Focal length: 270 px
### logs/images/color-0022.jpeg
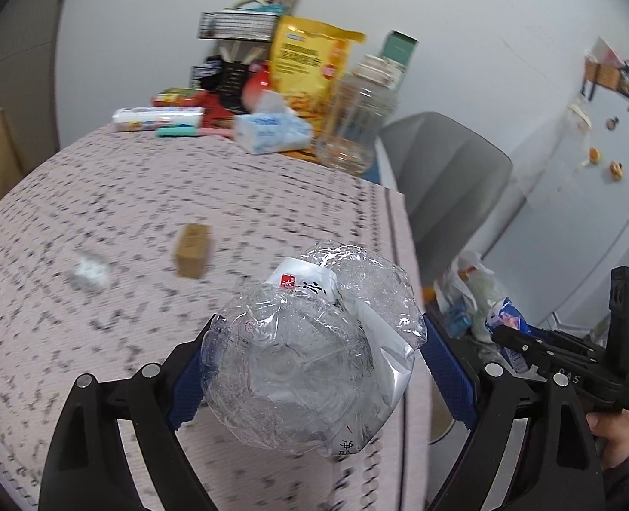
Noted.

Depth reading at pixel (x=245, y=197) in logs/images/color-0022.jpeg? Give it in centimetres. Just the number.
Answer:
34.9
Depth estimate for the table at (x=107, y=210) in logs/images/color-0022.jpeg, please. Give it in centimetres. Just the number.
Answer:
25.7
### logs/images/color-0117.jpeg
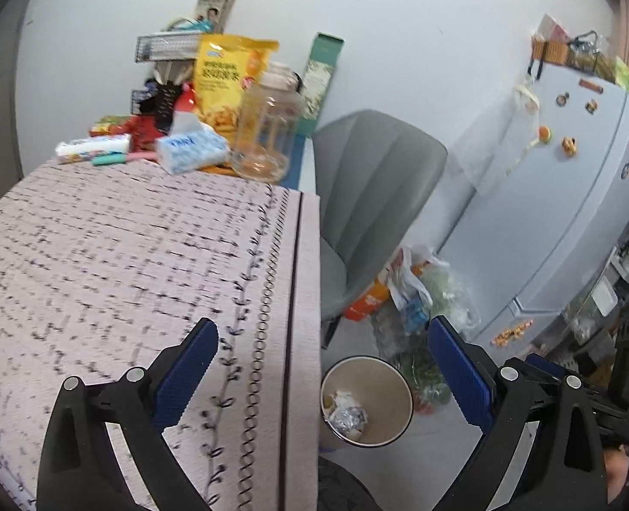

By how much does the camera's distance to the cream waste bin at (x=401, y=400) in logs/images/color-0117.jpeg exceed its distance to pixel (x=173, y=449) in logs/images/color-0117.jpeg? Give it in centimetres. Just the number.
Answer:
44.1
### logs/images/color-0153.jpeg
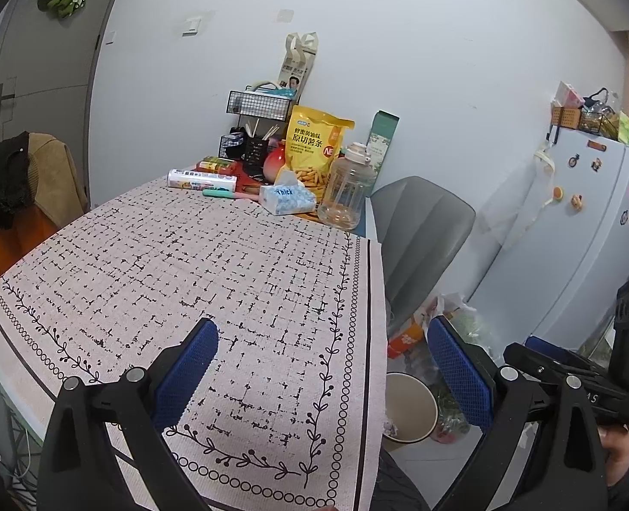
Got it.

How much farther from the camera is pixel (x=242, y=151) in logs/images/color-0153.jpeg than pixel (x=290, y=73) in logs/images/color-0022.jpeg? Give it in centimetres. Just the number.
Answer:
46.6
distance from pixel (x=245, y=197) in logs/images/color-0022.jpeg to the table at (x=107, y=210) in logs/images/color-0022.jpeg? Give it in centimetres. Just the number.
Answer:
19.5
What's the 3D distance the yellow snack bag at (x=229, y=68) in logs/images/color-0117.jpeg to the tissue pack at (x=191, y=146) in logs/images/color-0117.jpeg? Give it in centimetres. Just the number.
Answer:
24.7
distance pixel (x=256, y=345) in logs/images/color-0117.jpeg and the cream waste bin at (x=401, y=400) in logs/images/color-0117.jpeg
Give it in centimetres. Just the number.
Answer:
52.8
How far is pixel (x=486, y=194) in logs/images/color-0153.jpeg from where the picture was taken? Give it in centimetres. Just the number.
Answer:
100.5
